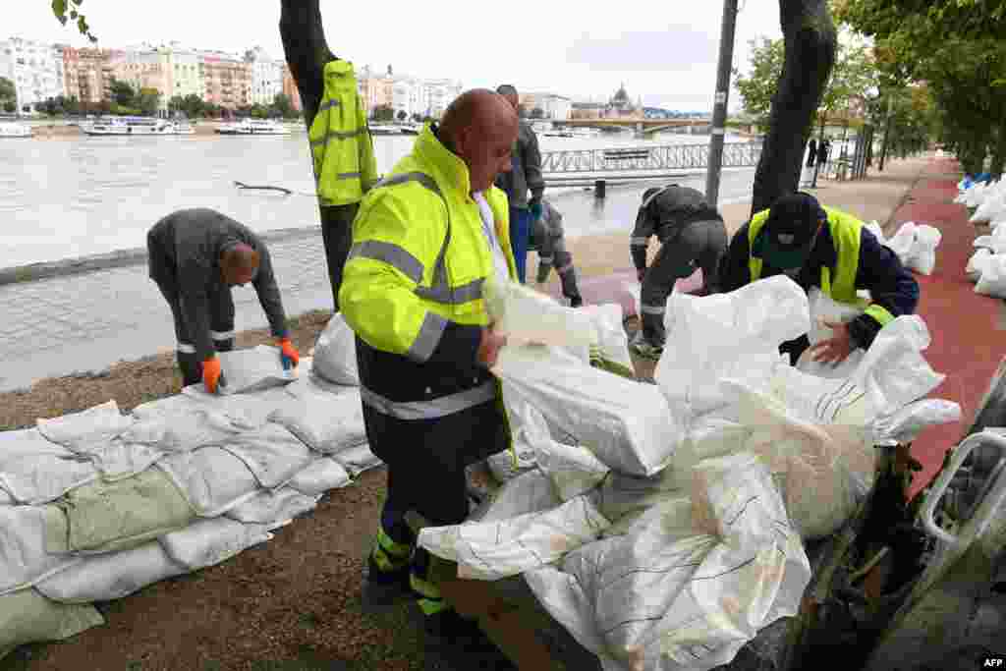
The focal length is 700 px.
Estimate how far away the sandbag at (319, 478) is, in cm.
310.9
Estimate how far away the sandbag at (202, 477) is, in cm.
272.7
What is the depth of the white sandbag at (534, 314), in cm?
188.4
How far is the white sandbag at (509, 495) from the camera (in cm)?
202.5
